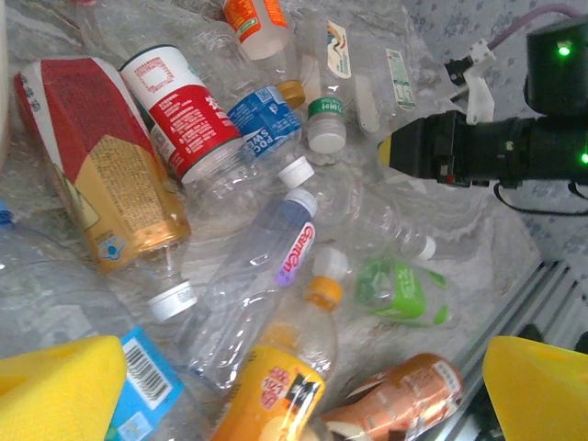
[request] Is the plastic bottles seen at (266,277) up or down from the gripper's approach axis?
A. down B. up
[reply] A
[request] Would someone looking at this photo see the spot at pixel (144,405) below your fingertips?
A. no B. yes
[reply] B
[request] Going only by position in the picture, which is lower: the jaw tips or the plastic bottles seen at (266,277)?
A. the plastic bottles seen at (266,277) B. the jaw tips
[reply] B
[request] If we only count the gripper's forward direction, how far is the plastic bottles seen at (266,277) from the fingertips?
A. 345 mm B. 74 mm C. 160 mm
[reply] C
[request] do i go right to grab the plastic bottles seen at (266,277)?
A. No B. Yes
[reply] A
